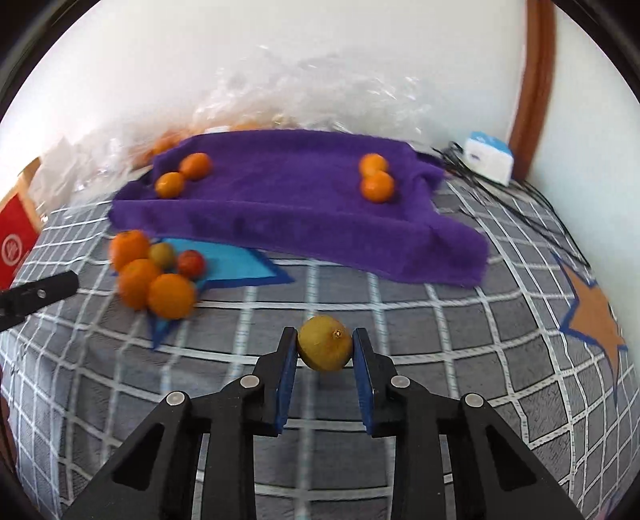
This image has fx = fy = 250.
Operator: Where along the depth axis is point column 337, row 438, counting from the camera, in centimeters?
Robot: 10.3 cm.
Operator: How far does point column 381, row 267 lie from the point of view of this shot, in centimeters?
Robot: 17.3 cm.
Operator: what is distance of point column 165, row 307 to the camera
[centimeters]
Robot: 13.3 cm.
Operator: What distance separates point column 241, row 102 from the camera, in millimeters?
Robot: 352 mm.
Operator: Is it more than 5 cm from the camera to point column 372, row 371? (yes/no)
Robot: Yes.
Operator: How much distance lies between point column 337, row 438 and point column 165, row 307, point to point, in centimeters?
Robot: 12.8 cm.
